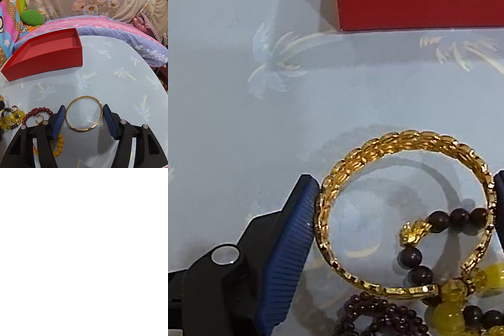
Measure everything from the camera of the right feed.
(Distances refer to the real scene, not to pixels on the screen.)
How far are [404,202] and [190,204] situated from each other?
8.7 cm

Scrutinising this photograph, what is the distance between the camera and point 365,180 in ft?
0.494

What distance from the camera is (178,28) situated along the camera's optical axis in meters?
0.190

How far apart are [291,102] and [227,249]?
0.313ft

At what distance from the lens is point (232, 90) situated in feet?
0.564

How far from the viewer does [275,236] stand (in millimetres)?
91

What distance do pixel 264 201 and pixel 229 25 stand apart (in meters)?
0.099

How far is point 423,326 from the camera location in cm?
12.4

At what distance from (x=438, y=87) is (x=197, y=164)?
11.2cm

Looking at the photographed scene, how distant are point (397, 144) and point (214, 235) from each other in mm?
81

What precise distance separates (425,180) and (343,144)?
0.036 metres

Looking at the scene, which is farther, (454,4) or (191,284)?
(454,4)

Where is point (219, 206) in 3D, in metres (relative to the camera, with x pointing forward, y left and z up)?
(0.151, 0.047, -0.017)

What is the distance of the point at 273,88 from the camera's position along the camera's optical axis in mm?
170

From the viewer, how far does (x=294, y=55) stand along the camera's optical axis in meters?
0.176

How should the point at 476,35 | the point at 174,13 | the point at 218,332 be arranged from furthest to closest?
1. the point at 174,13
2. the point at 476,35
3. the point at 218,332

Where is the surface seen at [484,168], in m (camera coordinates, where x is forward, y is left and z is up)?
(0.119, -0.048, -0.001)

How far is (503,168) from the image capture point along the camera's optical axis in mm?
146

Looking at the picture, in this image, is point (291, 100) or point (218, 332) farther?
point (291, 100)

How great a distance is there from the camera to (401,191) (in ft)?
0.484

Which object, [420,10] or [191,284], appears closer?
[191,284]

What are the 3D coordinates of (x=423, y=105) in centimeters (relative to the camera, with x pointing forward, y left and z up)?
(16.0, -3.8, 2.7)

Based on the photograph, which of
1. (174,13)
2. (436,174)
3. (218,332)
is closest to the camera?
(218,332)
